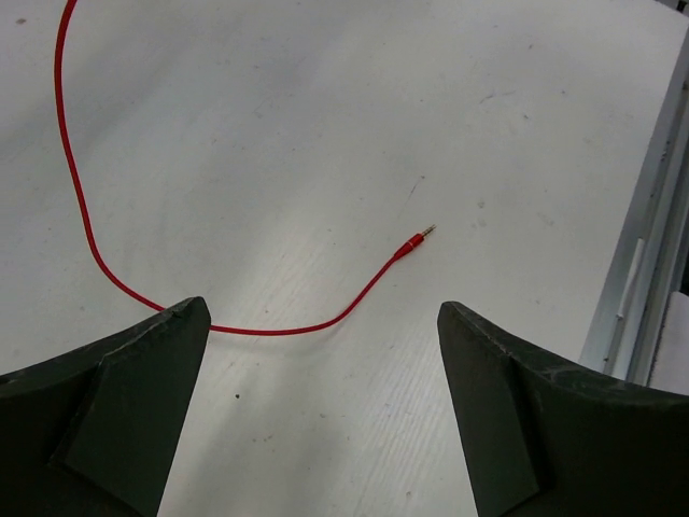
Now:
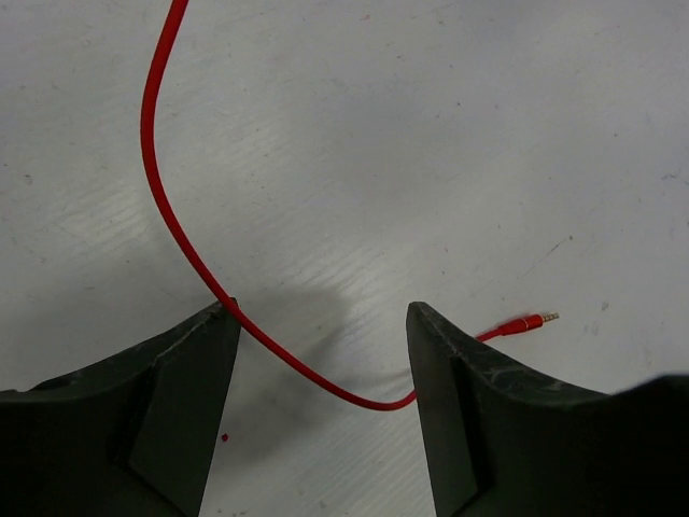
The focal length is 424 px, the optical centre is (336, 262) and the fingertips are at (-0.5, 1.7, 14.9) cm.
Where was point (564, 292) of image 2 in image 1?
[437, 211]
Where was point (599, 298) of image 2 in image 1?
[473, 202]
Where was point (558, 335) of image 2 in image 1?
[448, 239]
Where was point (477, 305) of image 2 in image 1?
[370, 252]
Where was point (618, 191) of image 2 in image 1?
[446, 129]
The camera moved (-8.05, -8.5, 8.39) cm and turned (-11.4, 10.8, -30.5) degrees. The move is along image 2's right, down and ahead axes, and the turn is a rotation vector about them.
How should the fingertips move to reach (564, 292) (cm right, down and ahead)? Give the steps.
Match in image 1: (437, 211)
Lens distortion: small
With the camera's turn undone = (437, 211) rotated by (11.4, -10.8, 30.5) degrees = (394, 168)
Disparity in x = 394 − 564 = -170 px
Pixels from centre = 394 − 336 = 58 px
Depth = (focal length × move right − pixels from centre × move ahead) / disparity = (424 × (-8.05) − 58 × 8.39) / (-170) = (-3413.2 − 486.62) / (-170) = -3899.82 / (-170) = 22.9 cm
Right of the camera = (x − centre x) × depth / focal length = (564 − 336) × 22.9 / 424 = 12.3 cm
Down from the camera = (y − centre y) × depth / focal length = (292 − 262) × 22.9 / 424 = 1.6 cm
Offset = (right, down, depth) − fingertips = (12.3, 1.6, 22.9) − (-0.5, 1.7, 14.9) = (12.8, -0.1, 8.0) cm
If I closed now, would that point be between the fingertips? no
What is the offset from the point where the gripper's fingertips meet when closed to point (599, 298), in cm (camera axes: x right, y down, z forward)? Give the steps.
Match in image 1: (473, 202)
Lens distortion: small
With the camera's turn undone = (473, 202) rotated by (11.4, -10.8, 30.5) degrees = (428, 179)
Disparity in x = 428 − 599 = -171 px
Pixels from centre = 428 − 336 = 92 px
Depth = (focal length × move right − pixels from centre × move ahead) / disparity = (424 × (-8.05) − 92 × 8.39) / (-171) = (-3413.2 − 771.88) / (-171) = -4185.08 / (-171) = 24.5 cm
Right of the camera ≈ 15.4 cm
Down from the camera ≈ 2.1 cm
Offset = (right, down, depth) − fingertips = (15.4, 2.1, 24.5) − (-0.5, 1.7, 14.9) = (15.9, 0.4, 9.6) cm
If I closed now, would that point be between the fingertips? no
